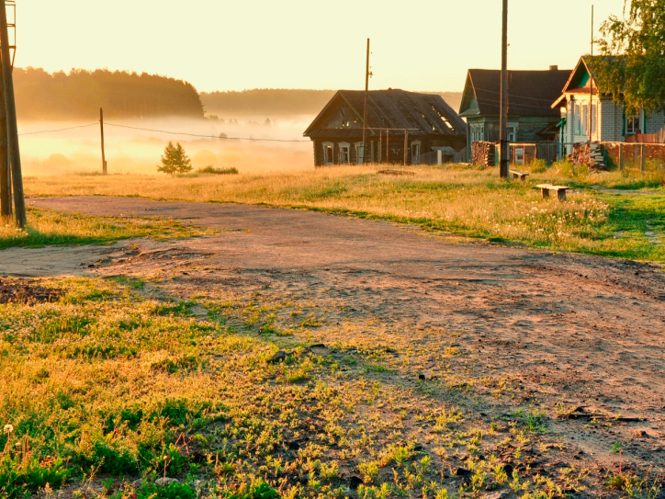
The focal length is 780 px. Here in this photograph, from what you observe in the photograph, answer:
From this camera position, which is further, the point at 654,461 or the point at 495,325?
the point at 495,325

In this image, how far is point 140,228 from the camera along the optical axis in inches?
837

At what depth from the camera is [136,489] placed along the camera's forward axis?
16.5 feet

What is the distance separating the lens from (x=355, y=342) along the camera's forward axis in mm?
8343

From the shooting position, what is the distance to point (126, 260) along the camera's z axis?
15261 mm

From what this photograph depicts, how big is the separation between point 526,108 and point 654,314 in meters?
48.2

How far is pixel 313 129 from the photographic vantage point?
5866 cm

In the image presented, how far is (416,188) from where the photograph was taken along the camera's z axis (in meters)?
30.4

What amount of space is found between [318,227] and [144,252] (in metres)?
5.30

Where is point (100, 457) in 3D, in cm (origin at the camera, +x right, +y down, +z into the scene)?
(-162, 145, 540)

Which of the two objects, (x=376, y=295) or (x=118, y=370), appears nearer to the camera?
(x=118, y=370)

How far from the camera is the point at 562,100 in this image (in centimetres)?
4719

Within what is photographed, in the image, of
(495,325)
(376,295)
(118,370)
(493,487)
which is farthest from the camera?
(376,295)

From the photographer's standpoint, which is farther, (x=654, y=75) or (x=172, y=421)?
(x=654, y=75)

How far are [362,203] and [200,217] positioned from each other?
5.71 m

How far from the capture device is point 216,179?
4861 cm

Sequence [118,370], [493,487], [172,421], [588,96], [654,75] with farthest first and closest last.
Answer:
1. [588,96]
2. [654,75]
3. [118,370]
4. [172,421]
5. [493,487]

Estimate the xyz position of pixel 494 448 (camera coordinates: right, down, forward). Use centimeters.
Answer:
(112, 138, 551)

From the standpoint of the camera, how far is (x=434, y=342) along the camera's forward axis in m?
8.32

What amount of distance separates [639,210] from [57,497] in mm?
18374

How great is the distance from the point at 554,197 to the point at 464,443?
18776 mm

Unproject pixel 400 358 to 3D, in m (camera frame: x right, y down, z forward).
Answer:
(0.66, 1.06, 7.67)

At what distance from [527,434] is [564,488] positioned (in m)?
0.87
